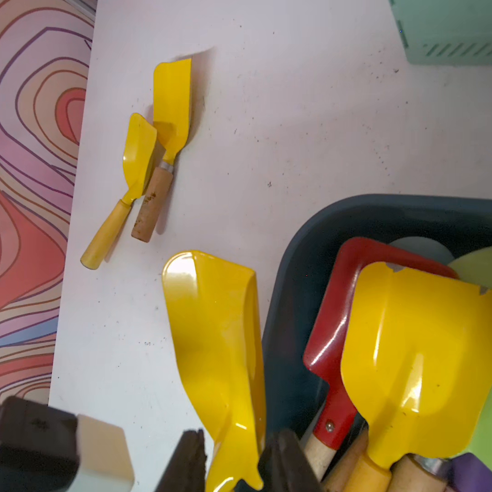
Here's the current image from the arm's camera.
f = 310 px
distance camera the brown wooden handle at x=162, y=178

about 35.1 cm

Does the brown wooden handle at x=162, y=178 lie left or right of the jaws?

left

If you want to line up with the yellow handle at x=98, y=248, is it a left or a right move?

left

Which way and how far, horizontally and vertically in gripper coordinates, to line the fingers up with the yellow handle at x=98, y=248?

20.1 cm to the left and 7.0 cm down

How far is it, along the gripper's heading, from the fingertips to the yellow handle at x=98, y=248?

about 32.4 cm

